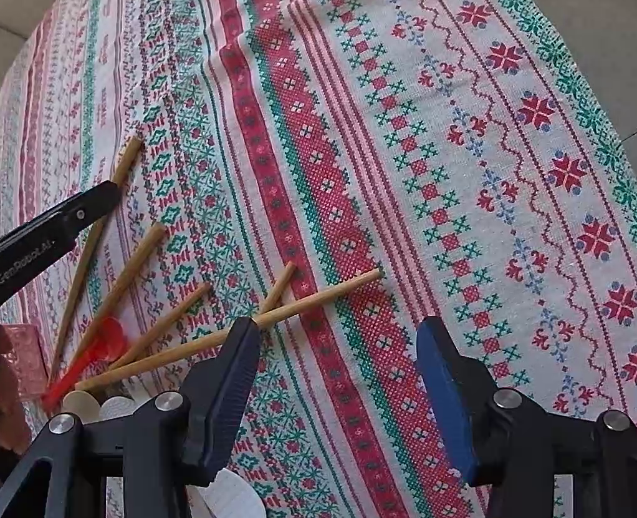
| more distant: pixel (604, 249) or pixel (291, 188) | Pixel (291, 188) |
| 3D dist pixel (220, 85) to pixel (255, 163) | 5.9 centimetres |
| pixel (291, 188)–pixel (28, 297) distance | 30.6 centimetres |
